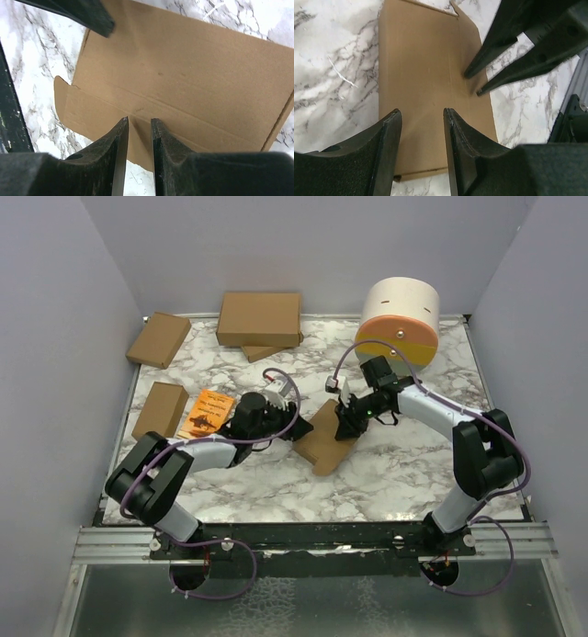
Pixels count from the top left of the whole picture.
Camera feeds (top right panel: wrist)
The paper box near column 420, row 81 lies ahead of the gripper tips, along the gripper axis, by 5 centimetres.
